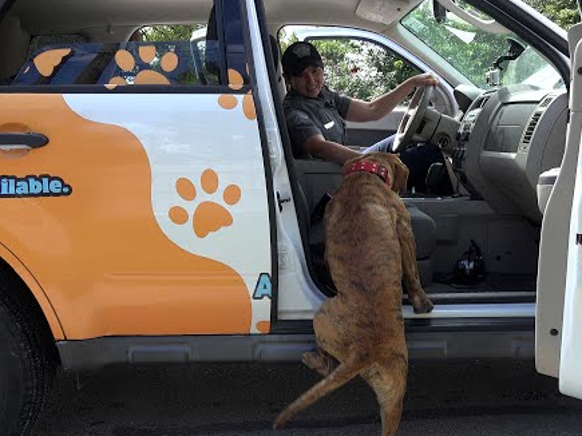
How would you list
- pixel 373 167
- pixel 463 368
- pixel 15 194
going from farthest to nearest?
pixel 463 368
pixel 373 167
pixel 15 194

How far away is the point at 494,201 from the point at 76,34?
2.14 metres

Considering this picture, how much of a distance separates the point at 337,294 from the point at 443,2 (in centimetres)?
184

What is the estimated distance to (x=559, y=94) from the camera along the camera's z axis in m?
3.41

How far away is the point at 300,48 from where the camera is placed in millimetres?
4076

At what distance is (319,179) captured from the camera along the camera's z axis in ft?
12.2

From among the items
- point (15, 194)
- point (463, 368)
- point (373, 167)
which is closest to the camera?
point (15, 194)

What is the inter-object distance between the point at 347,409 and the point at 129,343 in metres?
1.24

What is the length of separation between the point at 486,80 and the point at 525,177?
3.63ft

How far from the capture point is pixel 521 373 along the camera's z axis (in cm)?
409

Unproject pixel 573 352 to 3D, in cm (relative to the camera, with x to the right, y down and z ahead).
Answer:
(90, 43, 247)

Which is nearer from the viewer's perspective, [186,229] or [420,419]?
[186,229]

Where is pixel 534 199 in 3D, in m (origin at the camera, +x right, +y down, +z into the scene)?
(1.10, -0.08, 3.52)

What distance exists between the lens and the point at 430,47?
182 inches

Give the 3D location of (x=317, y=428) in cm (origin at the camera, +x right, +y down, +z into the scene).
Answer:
(12, 95, 348)

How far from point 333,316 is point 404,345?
291 mm

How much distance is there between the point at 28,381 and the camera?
2.88 m

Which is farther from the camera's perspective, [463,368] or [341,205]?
[463,368]

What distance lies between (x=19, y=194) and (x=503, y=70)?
2.66 meters

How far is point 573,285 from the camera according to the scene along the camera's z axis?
244 cm

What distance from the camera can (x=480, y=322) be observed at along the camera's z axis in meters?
3.00

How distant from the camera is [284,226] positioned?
2.93m

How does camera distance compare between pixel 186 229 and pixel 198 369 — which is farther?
pixel 198 369
